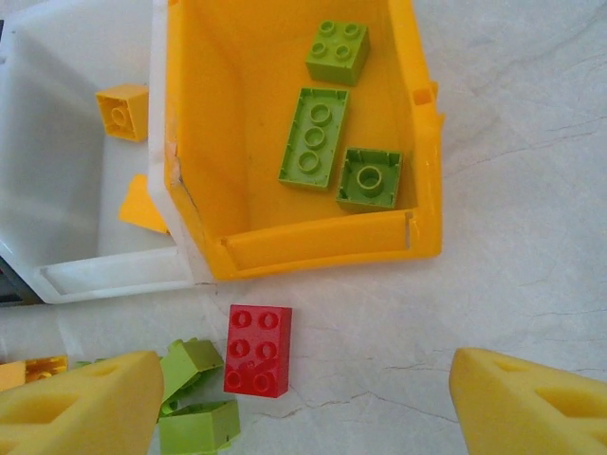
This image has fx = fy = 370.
> Suppose a toy car drives from the long lime green lego at column 201, row 428 straight to the photo's left side. Does it have to cross the middle of the photo?
no
> If the arm jogs its gripper a bit to the left in the camera image, does that move it toward or away from the long lime green lego at column 201, row 428?
toward
